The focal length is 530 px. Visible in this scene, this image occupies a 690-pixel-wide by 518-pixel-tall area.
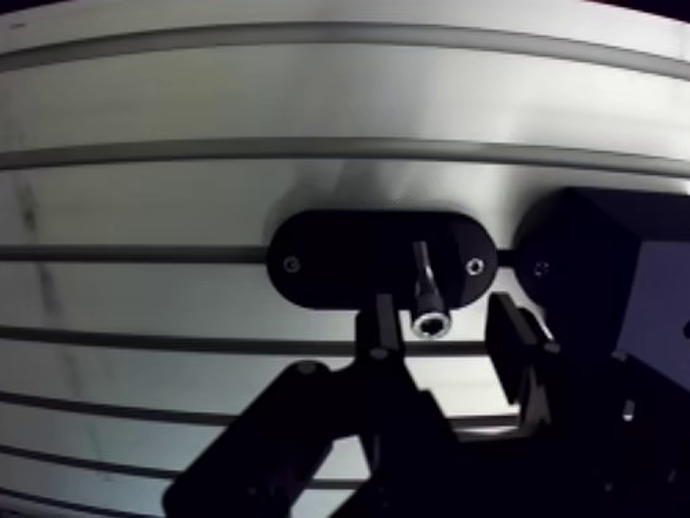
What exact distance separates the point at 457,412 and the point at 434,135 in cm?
15.2

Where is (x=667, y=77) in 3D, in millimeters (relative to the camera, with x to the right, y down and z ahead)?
(153, -87, 207)

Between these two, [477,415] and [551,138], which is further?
[477,415]

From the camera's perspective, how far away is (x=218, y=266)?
0.24m

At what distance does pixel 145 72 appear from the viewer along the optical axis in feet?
0.69

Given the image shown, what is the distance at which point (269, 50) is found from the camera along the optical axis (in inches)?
8.15

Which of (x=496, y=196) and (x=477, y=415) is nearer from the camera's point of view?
(x=496, y=196)

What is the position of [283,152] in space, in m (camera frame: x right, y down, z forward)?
(-0.027, -0.047, 0.229)

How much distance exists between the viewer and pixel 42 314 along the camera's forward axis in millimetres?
257

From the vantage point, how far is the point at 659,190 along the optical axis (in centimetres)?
22.9

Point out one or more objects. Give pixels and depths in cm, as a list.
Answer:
- black holder [327,262]: 22.6 cm
- bolt [427,295]: 18.5 cm
- dark block [645,283]: 17.1 cm

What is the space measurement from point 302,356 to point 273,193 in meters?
0.09

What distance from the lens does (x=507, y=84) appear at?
212 millimetres

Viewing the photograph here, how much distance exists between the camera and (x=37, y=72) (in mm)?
207

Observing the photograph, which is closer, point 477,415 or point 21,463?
point 477,415

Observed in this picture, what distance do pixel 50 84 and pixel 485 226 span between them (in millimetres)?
215

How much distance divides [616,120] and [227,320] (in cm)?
21.0

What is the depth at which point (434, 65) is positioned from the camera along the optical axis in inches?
8.25
